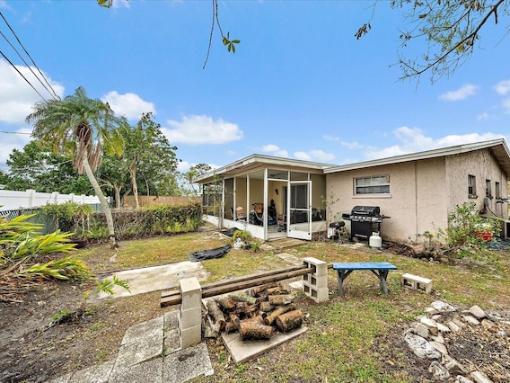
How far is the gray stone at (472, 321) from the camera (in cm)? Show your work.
Edges: (463, 315), (478, 325)
Real span: about 20.8 cm
Span in the image = sqrt((478 - 463)^2 + (325 - 315)^2) = 18 px
Focal length: about 210 px
Distance = focal length * real span / span in the image = 210 * 20.8 / 18 = 242.7 cm
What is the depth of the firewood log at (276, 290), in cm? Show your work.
Edges: (266, 290), (289, 289)
Real span: about 30.9 cm
Span in the image = sqrt((289 - 266)^2 + (290 - 289)^2) = 23 px
Distance = focal length * real span / span in the image = 210 * 30.9 / 23 = 282.1 cm
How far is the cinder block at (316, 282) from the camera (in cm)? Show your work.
Edges: (302, 280), (327, 282)
Real span: about 34.6 cm
Span in the image = sqrt((327 - 302)^2 + (282 - 280)^2) = 25 px
Distance = focal length * real span / span in the image = 210 * 34.6 / 25 = 290.6 cm
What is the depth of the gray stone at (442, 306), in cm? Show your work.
Edges: (432, 302), (454, 311)
Real span: about 30.9 cm
Span in the image = sqrt((454 - 432)^2 + (311 - 302)^2) = 24 px
Distance = focal length * real span / span in the image = 210 * 30.9 / 24 = 270.4 cm
